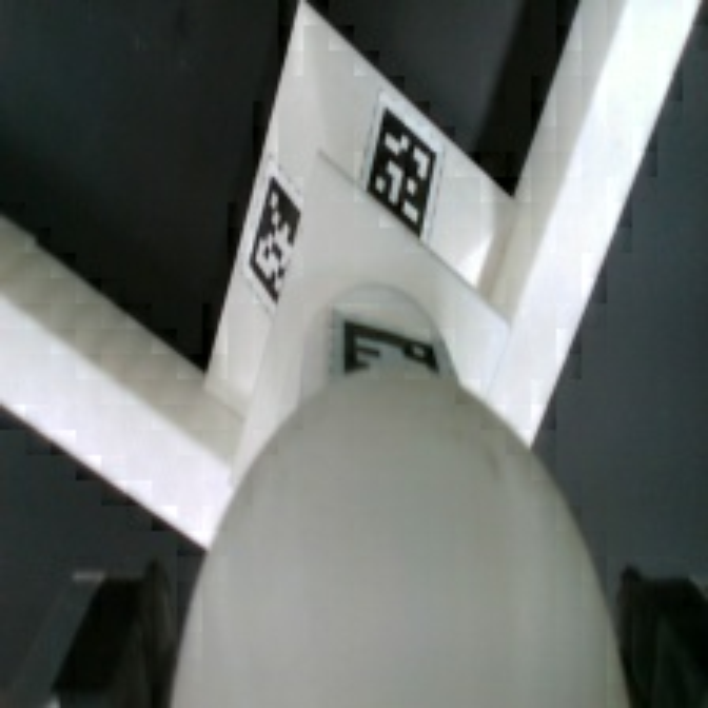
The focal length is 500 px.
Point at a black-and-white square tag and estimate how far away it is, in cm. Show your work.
Pixel: (402, 159)
Opposite edges: (367, 161), (438, 174)
Span in pixels = sqrt((438 - 367)**2 + (174 - 161)**2) = 72 px
Real span ~ 2.6 cm
Depth = focal length * real span / span in pixels = 500 * 2.6 / 72 = 18.1 cm
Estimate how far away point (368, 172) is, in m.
0.164
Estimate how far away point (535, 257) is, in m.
0.162
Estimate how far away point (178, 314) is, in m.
0.191
